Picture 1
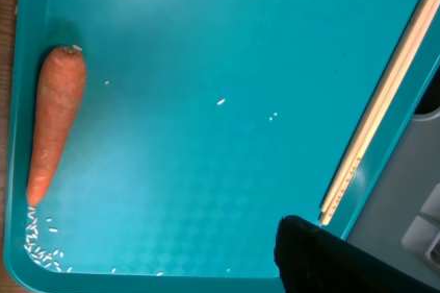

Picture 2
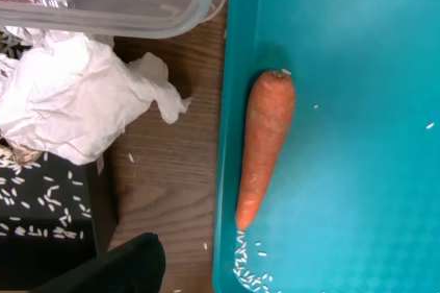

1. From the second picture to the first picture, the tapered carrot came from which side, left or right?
right
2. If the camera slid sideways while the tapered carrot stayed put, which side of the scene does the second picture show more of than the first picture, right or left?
left
